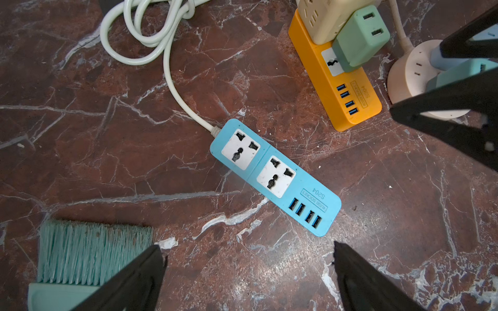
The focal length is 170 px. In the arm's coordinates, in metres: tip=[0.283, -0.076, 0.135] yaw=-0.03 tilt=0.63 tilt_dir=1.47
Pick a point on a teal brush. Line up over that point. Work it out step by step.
Teal brush: at (85, 251)
Going straight down, the gripper lands at: (242, 215)
Error right in the picture ~ -0.178 m
Error up in the picture ~ -0.033 m
Picture right, in the arm's axes = (cos(yaw), sin(yaw)) = (cos(-0.03), sin(-0.03)) = (1.000, -0.030)
Picture up, in the arm's axes = (-sin(yaw), cos(yaw)) = (0.030, 1.000)
Move = error right * picture right + error up * picture up = -0.178 * (1.000, -0.030) + (-0.033) * (0.030, 1.000) = (-0.179, -0.028) m
Goal = tip + move = (0.283, -0.076) + (-0.179, -0.028) = (0.104, -0.104) m
Length of the move = sqrt((-0.179)**2 + (-0.028)**2) = 0.181 m
Already lined up (within 0.02 m)? 0.181 >= 0.02, so no
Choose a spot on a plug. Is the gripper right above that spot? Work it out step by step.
Plug: at (364, 36)
Going straight down, the gripper lands at: (242, 215)
Error right in the picture ~ 0.120 m
Error up in the picture ~ 0.173 m
Picture right, in the arm's axes = (cos(yaw), sin(yaw)) = (cos(-0.03), sin(-0.03)) = (1.000, -0.030)
Picture up, in the arm's axes = (-sin(yaw), cos(yaw)) = (0.030, 1.000)
Move = error right * picture right + error up * picture up = 0.120 * (1.000, -0.030) + 0.173 * (0.030, 1.000) = (0.125, 0.169) m
Goal = tip + move = (0.283, -0.076) + (0.125, 0.169) = (0.408, 0.093) m
Length of the move = sqrt(0.125**2 + 0.169**2) = 0.210 m
Lined up (within 0.02 m)? 0.210 >= 0.02, so no
